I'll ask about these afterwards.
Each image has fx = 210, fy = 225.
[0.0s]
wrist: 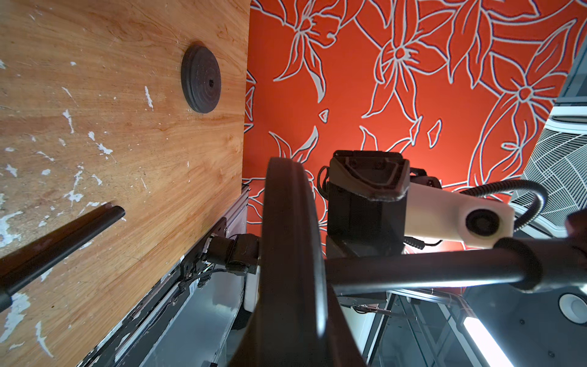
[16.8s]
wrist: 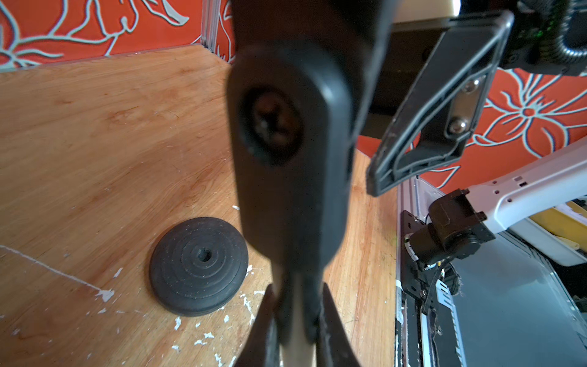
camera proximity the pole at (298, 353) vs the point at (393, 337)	pole at (298, 353)
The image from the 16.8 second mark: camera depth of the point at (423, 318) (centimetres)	34.6
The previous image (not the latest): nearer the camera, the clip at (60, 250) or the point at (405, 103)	clip at (60, 250)
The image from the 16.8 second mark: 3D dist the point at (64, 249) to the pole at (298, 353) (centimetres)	29.1
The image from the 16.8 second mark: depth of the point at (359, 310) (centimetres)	30.9
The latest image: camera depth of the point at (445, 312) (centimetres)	37.0
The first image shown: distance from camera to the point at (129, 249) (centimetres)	29.5
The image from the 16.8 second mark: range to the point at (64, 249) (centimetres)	22.0
